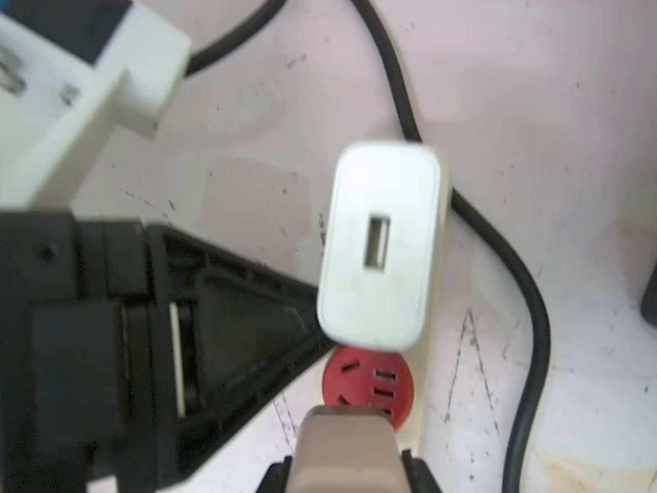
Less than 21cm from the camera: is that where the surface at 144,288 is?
Yes.
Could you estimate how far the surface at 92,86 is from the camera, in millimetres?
115mm, roughly.
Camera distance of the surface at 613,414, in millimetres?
The depth is 164mm.
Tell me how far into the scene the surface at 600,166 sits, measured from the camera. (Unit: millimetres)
I'd estimate 177mm.
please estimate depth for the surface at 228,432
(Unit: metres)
Estimated at 0.109m.
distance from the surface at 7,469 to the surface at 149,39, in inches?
About 4.5in.
